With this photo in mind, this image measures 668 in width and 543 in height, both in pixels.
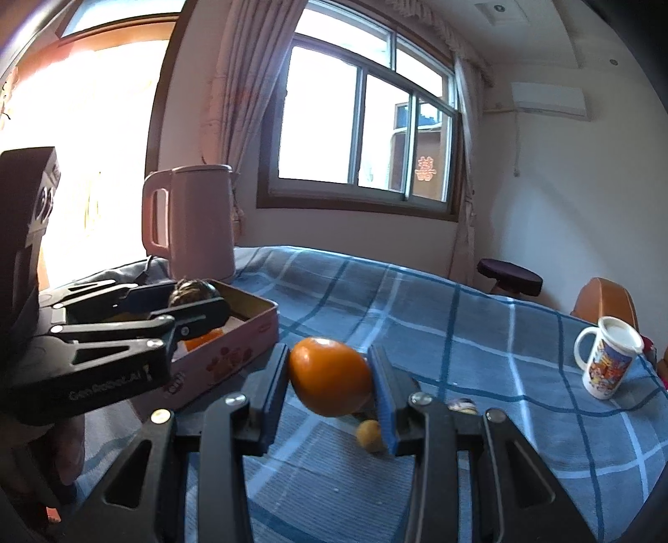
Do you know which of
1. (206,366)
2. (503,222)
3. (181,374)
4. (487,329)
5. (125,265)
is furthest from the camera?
(503,222)

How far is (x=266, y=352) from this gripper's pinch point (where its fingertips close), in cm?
17.8

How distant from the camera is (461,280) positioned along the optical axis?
2.252m

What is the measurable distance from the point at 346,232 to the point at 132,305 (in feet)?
4.741

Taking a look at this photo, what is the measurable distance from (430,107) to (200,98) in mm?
1846

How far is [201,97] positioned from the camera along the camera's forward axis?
2.648ft

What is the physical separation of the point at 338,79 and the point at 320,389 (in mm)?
1734

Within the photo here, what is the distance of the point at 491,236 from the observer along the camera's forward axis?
2.148m

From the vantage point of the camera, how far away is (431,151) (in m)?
1.887

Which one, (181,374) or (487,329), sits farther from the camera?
(487,329)

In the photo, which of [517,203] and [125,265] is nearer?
[125,265]

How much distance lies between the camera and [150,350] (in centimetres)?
7.9

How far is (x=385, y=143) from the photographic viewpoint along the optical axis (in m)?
1.590

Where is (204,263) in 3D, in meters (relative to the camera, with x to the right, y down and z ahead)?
(-0.220, -0.041, 0.426)

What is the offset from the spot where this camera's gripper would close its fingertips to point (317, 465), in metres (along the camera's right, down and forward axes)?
(-0.007, 0.096, 0.025)

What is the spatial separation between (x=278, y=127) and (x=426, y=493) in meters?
1.347

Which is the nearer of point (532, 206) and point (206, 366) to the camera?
point (206, 366)

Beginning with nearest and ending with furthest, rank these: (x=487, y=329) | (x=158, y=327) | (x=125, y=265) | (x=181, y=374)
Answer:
(x=158, y=327) < (x=181, y=374) < (x=487, y=329) < (x=125, y=265)

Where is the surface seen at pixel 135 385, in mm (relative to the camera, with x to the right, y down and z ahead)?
(-74, 39, 73)

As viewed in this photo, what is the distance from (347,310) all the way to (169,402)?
28.5cm

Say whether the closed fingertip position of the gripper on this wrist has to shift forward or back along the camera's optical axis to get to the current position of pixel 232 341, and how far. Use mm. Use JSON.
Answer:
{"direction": "forward", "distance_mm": 109}

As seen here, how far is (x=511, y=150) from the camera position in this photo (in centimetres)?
172.4

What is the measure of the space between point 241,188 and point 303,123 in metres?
0.554

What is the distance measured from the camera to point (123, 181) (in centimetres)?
80.8

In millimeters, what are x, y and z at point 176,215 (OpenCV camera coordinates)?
(-267, -126, 389)

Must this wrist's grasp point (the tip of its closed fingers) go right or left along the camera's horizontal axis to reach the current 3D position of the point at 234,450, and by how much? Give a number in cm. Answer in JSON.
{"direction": "left", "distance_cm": 2.6}

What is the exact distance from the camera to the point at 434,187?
2.056 metres
